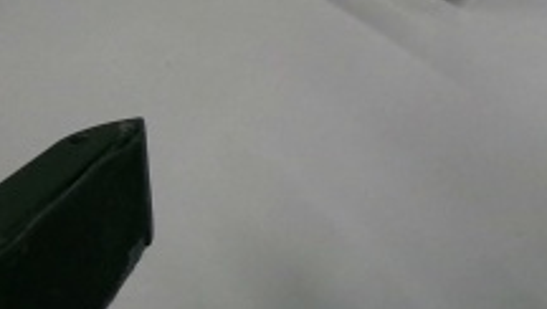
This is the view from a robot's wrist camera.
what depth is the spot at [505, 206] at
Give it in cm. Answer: 13.9
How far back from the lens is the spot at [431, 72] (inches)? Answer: 6.7
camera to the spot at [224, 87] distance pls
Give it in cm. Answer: 19.2
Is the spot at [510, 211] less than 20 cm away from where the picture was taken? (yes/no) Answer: Yes
